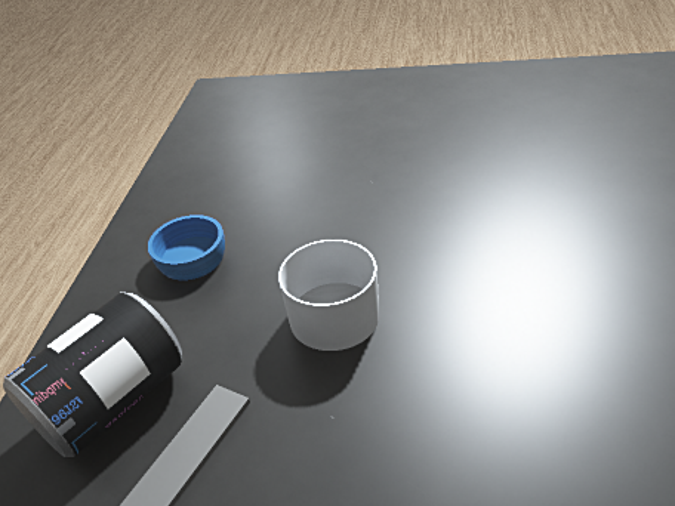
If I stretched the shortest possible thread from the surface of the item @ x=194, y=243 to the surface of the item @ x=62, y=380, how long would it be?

7 cm.

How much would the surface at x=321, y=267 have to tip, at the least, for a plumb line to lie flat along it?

1°.

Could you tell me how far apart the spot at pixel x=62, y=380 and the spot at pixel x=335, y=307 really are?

20 cm.

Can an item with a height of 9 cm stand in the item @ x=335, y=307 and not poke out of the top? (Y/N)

N.

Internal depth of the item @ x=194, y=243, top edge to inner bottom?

2 cm.

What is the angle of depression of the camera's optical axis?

40°.

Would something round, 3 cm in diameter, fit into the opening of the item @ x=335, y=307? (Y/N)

Y.

